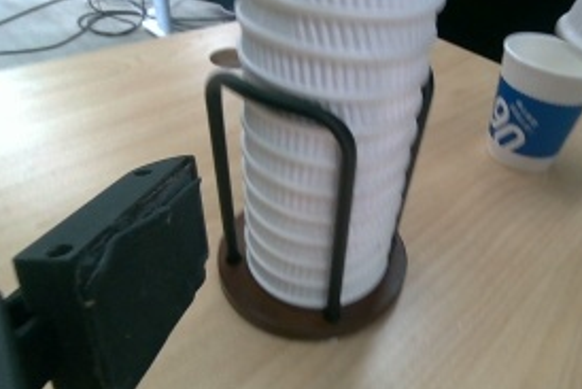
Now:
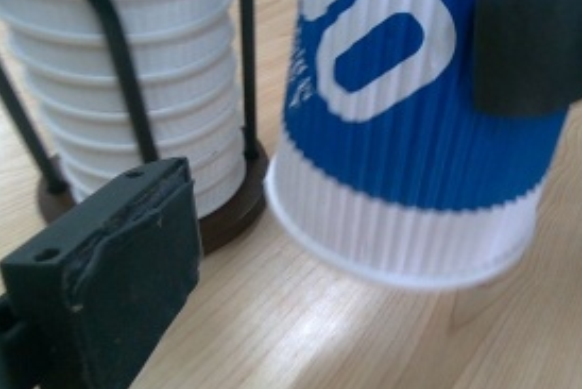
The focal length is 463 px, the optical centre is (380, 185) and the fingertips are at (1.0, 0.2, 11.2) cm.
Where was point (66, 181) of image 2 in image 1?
[242, 253]
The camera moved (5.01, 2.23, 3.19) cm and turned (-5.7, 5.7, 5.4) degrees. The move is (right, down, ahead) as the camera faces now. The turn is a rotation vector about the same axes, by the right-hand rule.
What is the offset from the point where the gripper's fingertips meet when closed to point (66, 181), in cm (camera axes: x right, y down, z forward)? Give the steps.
Same point in image 1: (242, 253)
Lens distortion: small
Without the rotation = (242, 253) rotated by (5.7, -5.7, -5.4) degrees = (197, 223)
Disparity in x = 197 - 66 = 131 px
Pixels from centre = 197 - 380 = -183 px
Depth = (focal length * move right - pixels from centre * move ahead) / disparity = (463 * 5.01 - (-183) * 3.19) / 131 = (2319.63 - (-583.77)) / 131 = 2903.4 / 131 = 22.2 cm
Right of the camera = (x - centre x) * depth / focal length = (66 - 380) * 22.2 / 463 = -15.1 cm
Down from the camera = (y - centre y) * depth / focal length = (181 - 185) * 22.2 / 463 = -0.2 cm
Offset = (right, down, depth) - fingertips = (-15.1, -0.2, 22.2) - (1.0, 0.2, 11.2) = (-16.1, -0.4, 11.0) cm
Would the fingertips close on that exact spot? no
